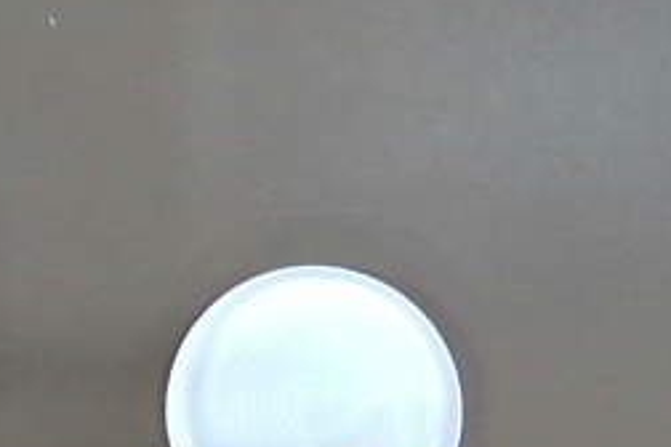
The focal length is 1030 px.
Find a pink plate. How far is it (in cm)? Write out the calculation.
Position in the image: (291, 371)
Edge pixels: (166, 412), (461, 412)
Apparent size = 461 - 166 = 295 px
Physical size ≈ 18.5 cm
Depth = focal length × physical size / apparent size = 1030 × 18.5 / 295 = 64.6 cm
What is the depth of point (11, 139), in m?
0.65
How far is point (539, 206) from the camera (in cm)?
64.4
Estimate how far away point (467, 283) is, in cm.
65.1
